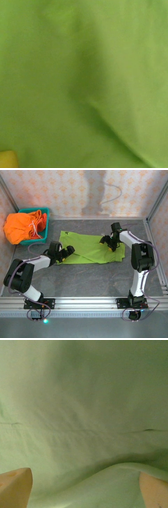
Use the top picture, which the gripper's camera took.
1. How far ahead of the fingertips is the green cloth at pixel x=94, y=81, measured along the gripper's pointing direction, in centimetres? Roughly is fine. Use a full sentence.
Along where the gripper points, the separation between its tips and the green cloth at pixel x=94, y=81 is 7 cm.
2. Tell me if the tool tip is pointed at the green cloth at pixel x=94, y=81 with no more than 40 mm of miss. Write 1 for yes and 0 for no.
1
